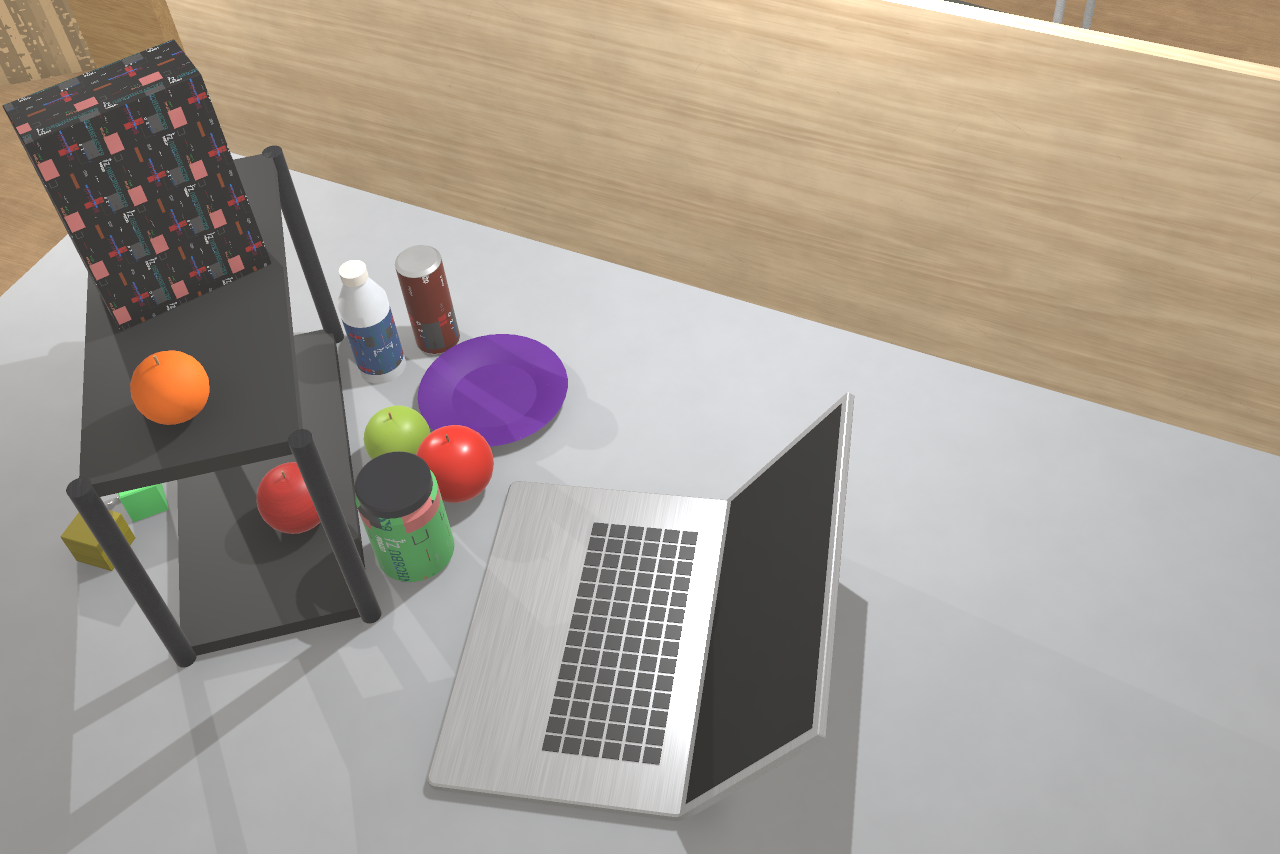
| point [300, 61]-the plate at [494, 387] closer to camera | the plate at [494, 387] |
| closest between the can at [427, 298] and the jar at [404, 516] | the jar |
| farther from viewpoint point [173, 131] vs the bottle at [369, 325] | the bottle at [369, 325] |
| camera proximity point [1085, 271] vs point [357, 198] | point [1085, 271] |
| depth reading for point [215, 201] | 1.2 m |
